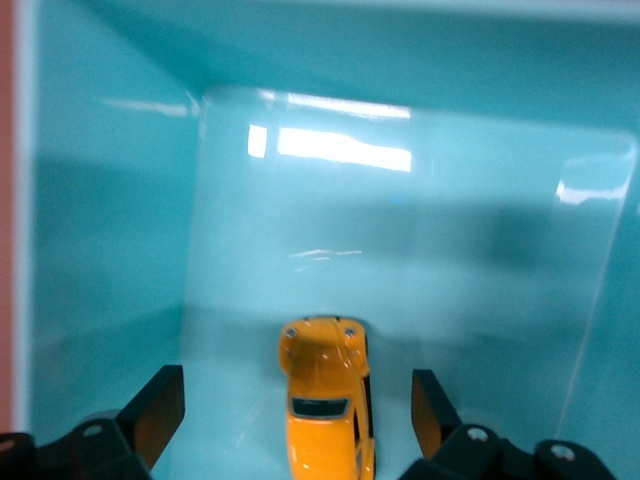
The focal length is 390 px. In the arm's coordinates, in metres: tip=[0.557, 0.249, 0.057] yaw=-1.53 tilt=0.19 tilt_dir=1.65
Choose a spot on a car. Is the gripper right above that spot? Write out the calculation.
Car: pixel (323, 350)
Where the gripper would land: (318, 353)
Offset right in the picture ≈ 0.002 m
Offset up in the picture ≈ 0.001 m
Picture right, in the arm's axes = (cos(yaw), sin(yaw)) = (cos(-1.53), sin(-1.53)) = (0.041, -0.999)
Picture up, in the arm's axes = (-sin(yaw), cos(yaw)) = (0.999, 0.041)
Move = offset right * picture right + offset up * picture up = 0.002 * (0.041, -0.999) + 0.001 * (0.999, 0.041) = (0.001, -0.002) m
Goal = tip + move = (0.557, 0.249) + (0.001, -0.002) = (0.558, 0.247) m
Length of the move = sqrt(0.001^2 + (-0.002)^2) = 0.002 m
Lined up (within 0.02 m)? 0.002 < 0.02, so yes
